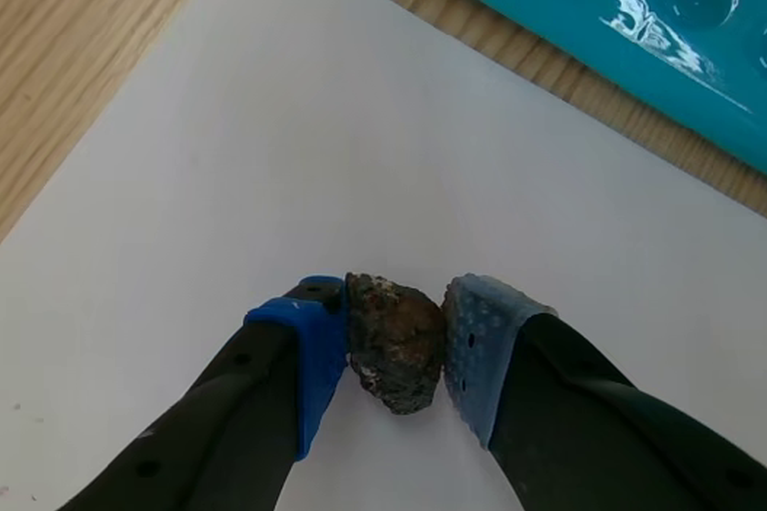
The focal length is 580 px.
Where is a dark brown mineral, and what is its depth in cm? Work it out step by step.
Pixel: (396, 334)
Endpoints: (394, 282), (400, 413)
Size in pixels = sqrt((400 - 394)^2 + (413 - 282)^2) = 131 px
Actual size ≈ 2.9 cm
Depth = focal length * actual size / size in pixels = 580 * 2.9 / 131 = 12.8 cm
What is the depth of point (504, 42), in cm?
13.5
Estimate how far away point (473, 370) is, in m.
0.12
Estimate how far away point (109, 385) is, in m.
0.12
